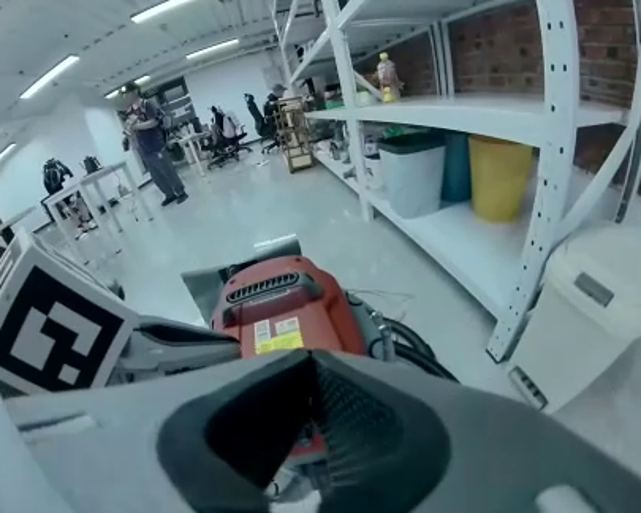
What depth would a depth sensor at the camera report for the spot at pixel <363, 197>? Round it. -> The distance between the lens and the spot at pixel <363, 197> is 128 centimeters.
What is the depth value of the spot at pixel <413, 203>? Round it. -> In camera coordinates, the spot at pixel <413, 203> has a depth of 85 centimeters.
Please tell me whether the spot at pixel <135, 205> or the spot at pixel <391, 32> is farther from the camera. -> Between the spot at pixel <135, 205> and the spot at pixel <391, 32>, the greater distance from the camera belongs to the spot at pixel <135, 205>.
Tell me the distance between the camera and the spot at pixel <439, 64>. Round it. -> The spot at pixel <439, 64> sits 97 centimeters from the camera.
